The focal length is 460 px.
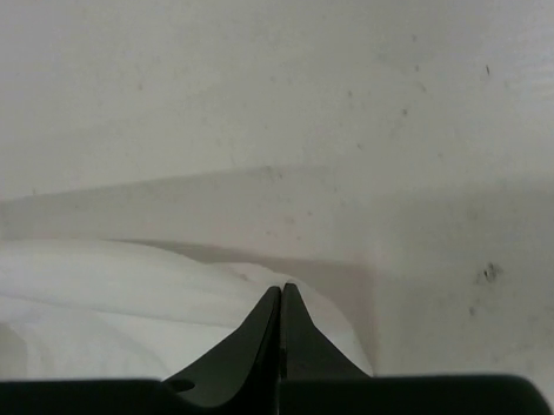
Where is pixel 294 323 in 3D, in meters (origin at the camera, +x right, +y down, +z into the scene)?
(0.004, 0.027, 0.108)

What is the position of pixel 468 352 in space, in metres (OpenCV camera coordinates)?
(0.082, 0.062, 0.191)

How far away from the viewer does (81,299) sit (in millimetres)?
304

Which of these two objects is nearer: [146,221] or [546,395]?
[546,395]

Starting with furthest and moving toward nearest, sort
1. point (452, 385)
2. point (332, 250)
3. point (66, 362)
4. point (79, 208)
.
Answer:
point (66, 362), point (79, 208), point (332, 250), point (452, 385)

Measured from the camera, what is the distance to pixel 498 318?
183mm

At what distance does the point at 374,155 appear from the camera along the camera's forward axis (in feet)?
0.674

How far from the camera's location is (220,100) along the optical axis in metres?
0.251

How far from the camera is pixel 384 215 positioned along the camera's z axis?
20.6 centimetres

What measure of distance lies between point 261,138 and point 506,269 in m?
0.130

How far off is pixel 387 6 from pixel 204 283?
0.167 m

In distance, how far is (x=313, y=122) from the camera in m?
0.221

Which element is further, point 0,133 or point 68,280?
point 0,133

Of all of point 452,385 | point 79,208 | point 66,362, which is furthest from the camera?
point 66,362

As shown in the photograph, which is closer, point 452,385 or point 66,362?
point 452,385

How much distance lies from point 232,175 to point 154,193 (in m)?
0.063

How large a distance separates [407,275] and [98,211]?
0.220 metres

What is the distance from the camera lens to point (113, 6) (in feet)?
0.947

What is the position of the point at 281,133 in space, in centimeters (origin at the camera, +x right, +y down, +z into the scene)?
(0.3, -3.6, 23.2)

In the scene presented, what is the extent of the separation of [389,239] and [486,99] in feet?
0.230

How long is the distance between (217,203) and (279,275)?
0.054 metres

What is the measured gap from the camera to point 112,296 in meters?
0.290

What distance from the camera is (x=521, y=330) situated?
0.585 feet
